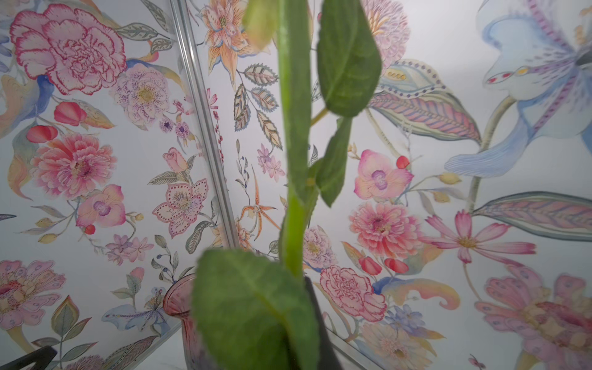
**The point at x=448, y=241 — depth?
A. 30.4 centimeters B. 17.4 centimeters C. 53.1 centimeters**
A. 30.4 centimeters

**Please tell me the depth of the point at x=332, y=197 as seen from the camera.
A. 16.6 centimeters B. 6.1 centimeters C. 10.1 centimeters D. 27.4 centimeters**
C. 10.1 centimeters

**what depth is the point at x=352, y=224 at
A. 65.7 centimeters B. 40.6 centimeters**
B. 40.6 centimeters

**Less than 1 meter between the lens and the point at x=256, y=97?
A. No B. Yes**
B. Yes

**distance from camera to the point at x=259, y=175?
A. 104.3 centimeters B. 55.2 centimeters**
B. 55.2 centimeters

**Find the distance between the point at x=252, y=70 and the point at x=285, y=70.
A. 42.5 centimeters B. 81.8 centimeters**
A. 42.5 centimeters

